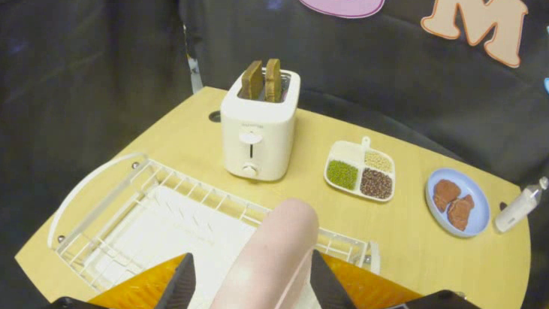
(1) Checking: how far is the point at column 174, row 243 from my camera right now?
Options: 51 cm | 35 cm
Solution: 35 cm
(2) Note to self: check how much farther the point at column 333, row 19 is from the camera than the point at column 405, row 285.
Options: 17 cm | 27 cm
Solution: 27 cm
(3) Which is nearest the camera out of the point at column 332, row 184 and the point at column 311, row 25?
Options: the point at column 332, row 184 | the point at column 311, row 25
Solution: the point at column 332, row 184
